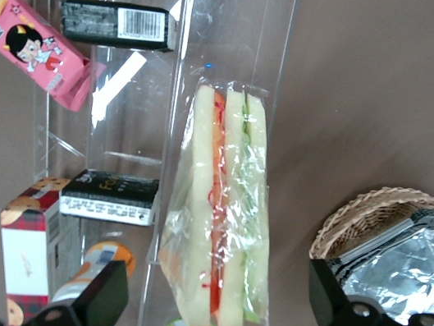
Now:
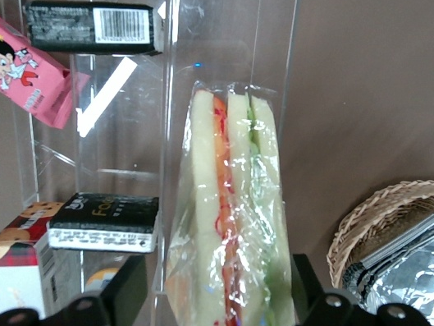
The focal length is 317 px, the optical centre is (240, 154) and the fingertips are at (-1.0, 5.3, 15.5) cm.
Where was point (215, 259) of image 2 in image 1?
[205, 223]
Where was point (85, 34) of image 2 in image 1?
[109, 30]
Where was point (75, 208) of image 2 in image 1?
[84, 181]
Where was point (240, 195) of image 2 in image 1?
[231, 174]
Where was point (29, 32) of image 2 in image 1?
[62, 24]
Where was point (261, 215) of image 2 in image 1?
[247, 192]
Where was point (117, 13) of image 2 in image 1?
[138, 14]
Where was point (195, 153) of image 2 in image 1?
[195, 137]
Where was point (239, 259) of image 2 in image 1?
[226, 225]
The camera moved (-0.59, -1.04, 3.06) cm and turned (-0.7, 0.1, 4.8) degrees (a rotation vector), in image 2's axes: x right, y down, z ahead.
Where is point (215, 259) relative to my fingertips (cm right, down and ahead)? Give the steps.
Same point in image 1: (205, 223)
Lens distortion: small
Without the rotation = (205, 223) rotated by (0.7, -0.1, -4.8) degrees = (210, 222)
Disparity in y = 222 - 259 = -37 px
Pixels from centre = 222 - 154 = 68 px
Depth = (focal length × move down - pixels from centre × move ahead) / disparity = (317 × (-1.04) - 68 × 3.06) / (-37) = (-329.68 - 208.08) / (-37) = -537.76 / (-37) = 14.5 cm
Right of the camera = (x - centre x) × depth / focal length = (215 - 240) × 14.5 / 317 = -1.1 cm
Down from the camera = (y - centre y) × depth / focal length = (259 - 154) × 14.5 / 317 = 4.8 cm
Offset = (right, down, depth) - fingertips = (-1.1, 4.8, 14.5) - (-1.0, 5.3, 15.5) = (-0.1, -0.5, -1.0) cm
Would the fingertips close on that exact spot? yes
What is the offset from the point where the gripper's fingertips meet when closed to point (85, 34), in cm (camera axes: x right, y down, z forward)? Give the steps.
Same point in image 1: (109, 30)
Lens distortion: small, but the parallax is too slight for a reliable depth
Estimated depth ≈ 19.0 cm
Right of the camera = (x - centre x) × depth / focal length = (85 - 240) × 19.0 / 317 = -9.3 cm
Down from the camera = (y - centre y) × depth / focal length = (34 - 154) × 19.0 / 317 = -7.2 cm
Offset = (right, down, depth) - fingertips = (-9.3, -7.2, 19.0) - (-1.0, 5.3, 15.5) = (-8.3, -12.5, 3.5) cm
Would the fingertips close on that exact spot? no
